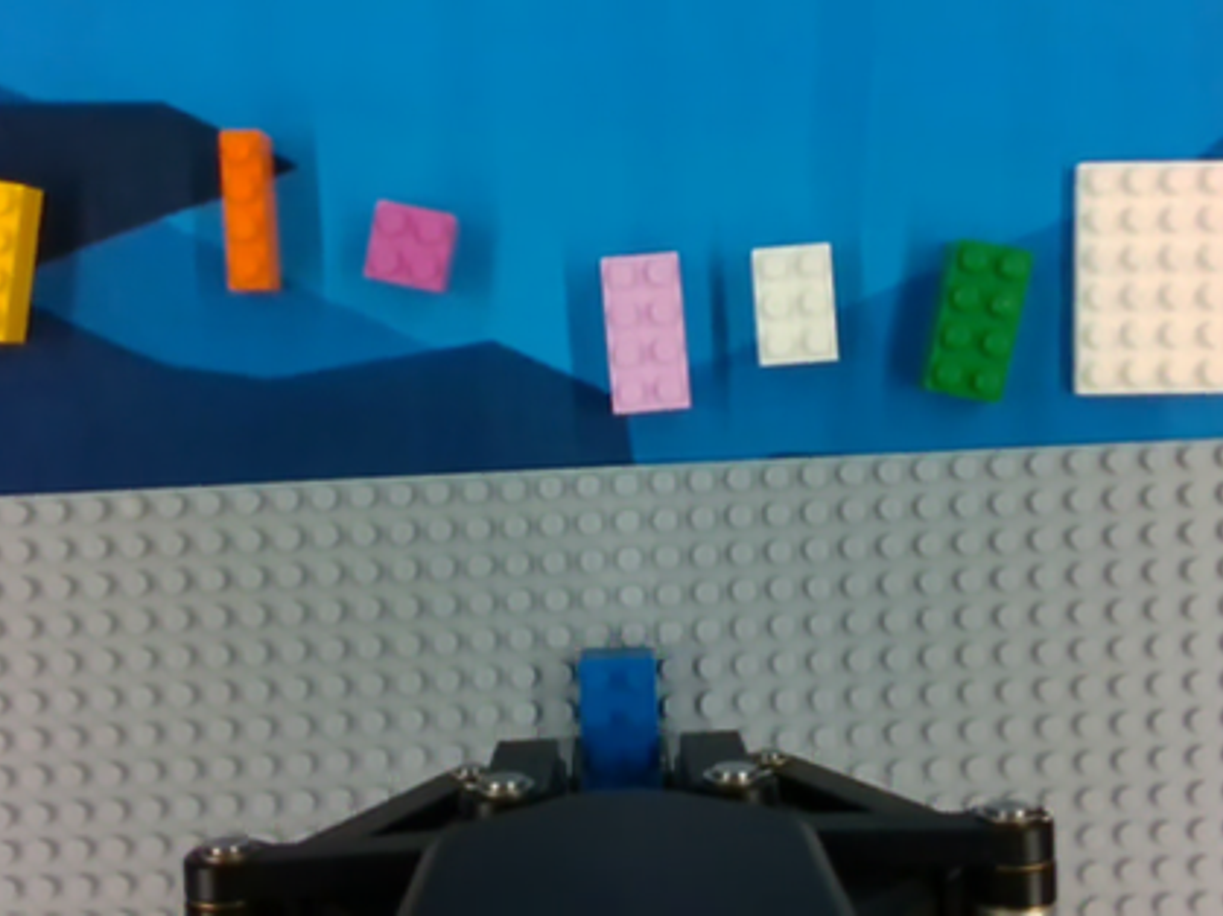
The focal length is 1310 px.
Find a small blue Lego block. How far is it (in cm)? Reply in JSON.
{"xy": [623, 707], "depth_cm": 27.1}
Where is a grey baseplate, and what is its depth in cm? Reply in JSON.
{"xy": [1148, 654], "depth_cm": 28.4}
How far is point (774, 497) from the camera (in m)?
0.282
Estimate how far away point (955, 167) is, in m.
0.281
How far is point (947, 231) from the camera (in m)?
0.281
